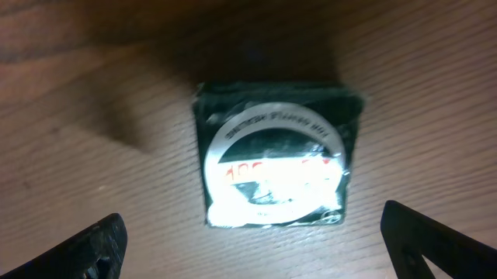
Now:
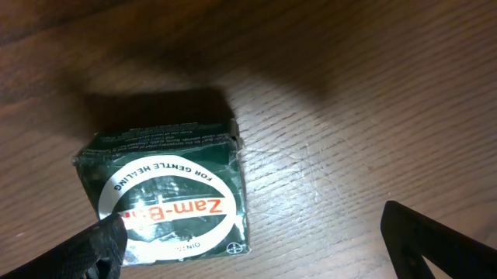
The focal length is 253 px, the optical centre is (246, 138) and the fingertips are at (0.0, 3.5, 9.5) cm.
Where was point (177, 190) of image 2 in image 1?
[285, 146]
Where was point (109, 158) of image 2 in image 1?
[233, 99]
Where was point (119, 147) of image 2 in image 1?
[243, 89]
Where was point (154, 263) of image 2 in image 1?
[244, 226]
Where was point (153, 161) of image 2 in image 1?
[273, 109]
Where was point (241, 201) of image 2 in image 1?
[349, 165]
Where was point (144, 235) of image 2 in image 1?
[241, 194]
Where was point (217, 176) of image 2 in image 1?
[337, 131]
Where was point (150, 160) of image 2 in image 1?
[270, 106]
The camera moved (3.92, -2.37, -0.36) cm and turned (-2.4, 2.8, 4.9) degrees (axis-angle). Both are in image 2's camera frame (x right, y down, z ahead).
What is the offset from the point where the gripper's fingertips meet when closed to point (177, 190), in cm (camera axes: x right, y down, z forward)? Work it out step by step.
Match in image 1: (285, 146)
Lens distortion: small
Without the rotation = (285, 146) rotated by (2.4, -2.8, -4.9) degrees = (273, 133)
Parallax in x = 273 − 177 = 96 px
Pixels from centre = 273 − 246 = 27 px
Depth = (focal length × move right − pixels from centre × move ahead) / parallax = (253 × 3.92 − 27 × (-0.36)) / 96 = (991.76 − (-9.72)) / 96 = 1001.48 / 96 = 10.4 cm
Right of the camera = (x − centre x) × depth / focal length = (177 − 246) × 10.4 / 253 = -2.8 cm
Down from the camera = (y − centre y) × depth / focal length = (190 − 138) × 10.4 / 253 = 2.1 cm
Offset = (right, down, depth) − fingertips = (-2.8, 2.1, 10.4) − (0.0, 3.5, 9.5) = (-2.8, -1.4, 0.9) cm
Would closing now pinch that exact spot? maybe
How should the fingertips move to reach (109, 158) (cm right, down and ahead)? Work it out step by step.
Match in image 1: (233, 99)
Lens distortion: small
Without the rotation = (233, 99) rotated by (2.4, -2.8, -4.9) degrees = (217, 90)
Parallax in x = 217 − 109 = 108 px
Pixels from centre = 217 − 246 = -29 px
Depth = (focal length × move right − pixels from centre × move ahead) / parallax = (253 × 3.92 − (-29) × (-0.36)) / 108 = (991.76 − 10.44) / 108 = 981.32 / 108 = 9.1 cm
Right of the camera = (x − centre x) × depth / focal length = (109 − 246) × 9.1 / 253 = -4.9 cm
Down from the camera = (y − centre y) × depth / focal length = (158 − 138) × 9.1 / 253 = 0.7 cm
Offset = (right, down, depth) − fingertips = (-4.9, 0.7, 9.1) − (0.0, 3.5, 9.5) = (-4.9, -2.8, -0.4) cm
Would closing now pinch that exact spot? no
